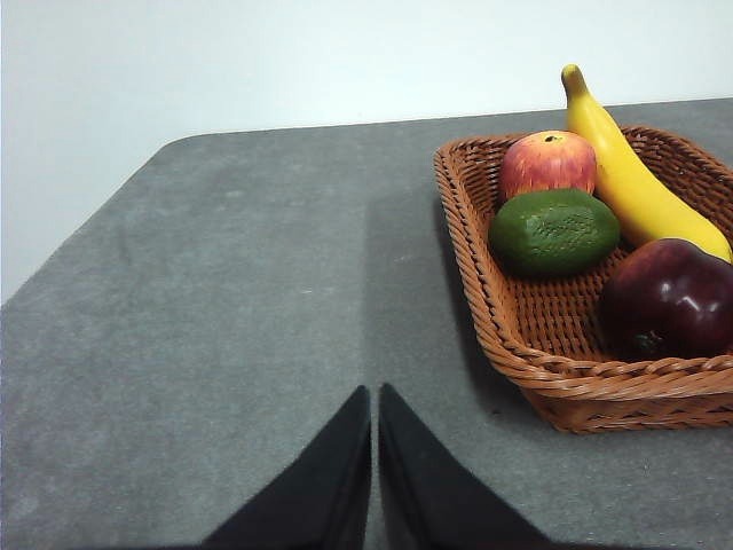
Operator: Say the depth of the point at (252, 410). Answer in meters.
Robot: roughly 0.280 m
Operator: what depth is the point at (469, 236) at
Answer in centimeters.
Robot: roughly 29.7 cm
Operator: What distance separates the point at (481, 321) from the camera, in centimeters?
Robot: roughly 23.6 cm
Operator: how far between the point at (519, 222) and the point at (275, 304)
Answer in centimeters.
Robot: roughly 17.2 cm
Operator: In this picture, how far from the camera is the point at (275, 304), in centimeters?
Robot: roughly 36.3 cm
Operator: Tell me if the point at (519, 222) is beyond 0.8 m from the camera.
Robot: no
